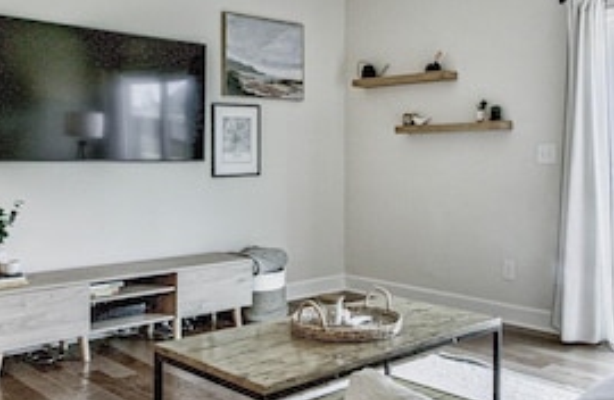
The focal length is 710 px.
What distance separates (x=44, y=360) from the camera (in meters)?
3.91

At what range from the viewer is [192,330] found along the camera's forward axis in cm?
472

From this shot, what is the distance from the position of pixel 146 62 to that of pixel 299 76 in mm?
1362

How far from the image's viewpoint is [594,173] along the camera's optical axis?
14.0 feet

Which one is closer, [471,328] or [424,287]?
[471,328]

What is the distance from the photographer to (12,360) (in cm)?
392

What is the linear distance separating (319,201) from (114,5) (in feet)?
7.25

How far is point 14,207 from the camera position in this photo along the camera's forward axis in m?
3.99

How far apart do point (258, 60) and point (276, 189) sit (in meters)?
0.97

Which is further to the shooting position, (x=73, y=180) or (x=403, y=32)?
(x=403, y=32)

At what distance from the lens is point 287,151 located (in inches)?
215

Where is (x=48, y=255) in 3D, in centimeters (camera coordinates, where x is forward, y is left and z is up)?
(417, 153, -33)

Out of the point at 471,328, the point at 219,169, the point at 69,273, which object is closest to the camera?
the point at 471,328

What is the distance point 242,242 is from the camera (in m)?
5.22

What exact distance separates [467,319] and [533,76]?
2.31m

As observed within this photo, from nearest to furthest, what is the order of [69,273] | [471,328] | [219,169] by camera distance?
[471,328]
[69,273]
[219,169]

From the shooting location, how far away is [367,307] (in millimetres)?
2998

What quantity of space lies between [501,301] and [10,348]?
3098 millimetres

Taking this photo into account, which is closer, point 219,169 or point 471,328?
point 471,328

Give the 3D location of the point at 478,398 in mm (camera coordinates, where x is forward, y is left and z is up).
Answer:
(3446, -818, -951)

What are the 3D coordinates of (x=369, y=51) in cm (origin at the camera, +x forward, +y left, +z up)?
(565, -49, 118)

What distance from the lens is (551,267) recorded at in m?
4.58

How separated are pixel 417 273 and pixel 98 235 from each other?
2365mm
